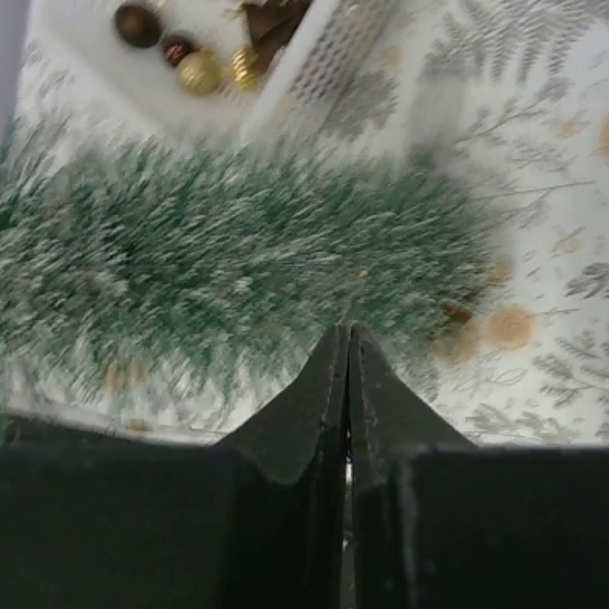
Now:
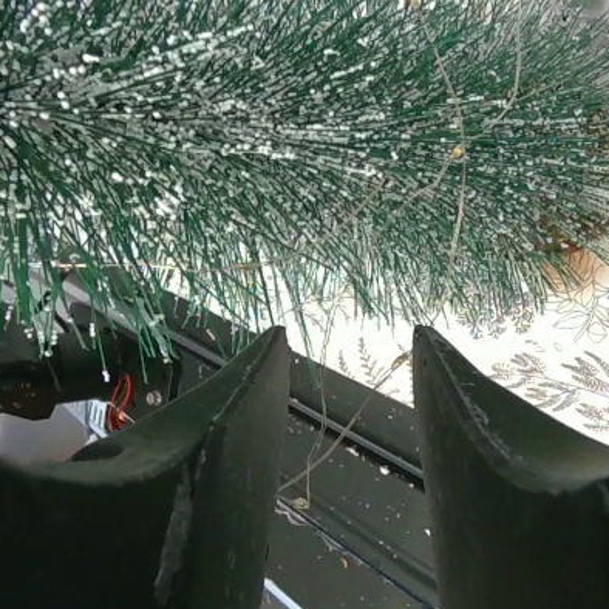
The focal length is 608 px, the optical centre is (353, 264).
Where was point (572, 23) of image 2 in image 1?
[427, 176]
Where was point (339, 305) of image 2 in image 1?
hidden
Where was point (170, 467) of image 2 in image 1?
on the gripper
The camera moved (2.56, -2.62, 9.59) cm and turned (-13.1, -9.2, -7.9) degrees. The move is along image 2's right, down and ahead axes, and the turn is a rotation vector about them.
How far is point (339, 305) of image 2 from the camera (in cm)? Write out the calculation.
In image 1: hidden, so can't triangulate
Estimated depth ~ 39.5 cm
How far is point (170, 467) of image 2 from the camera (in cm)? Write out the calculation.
In image 1: it moves with the camera, so can't triangulate
Estimated depth ~ 6.5 cm
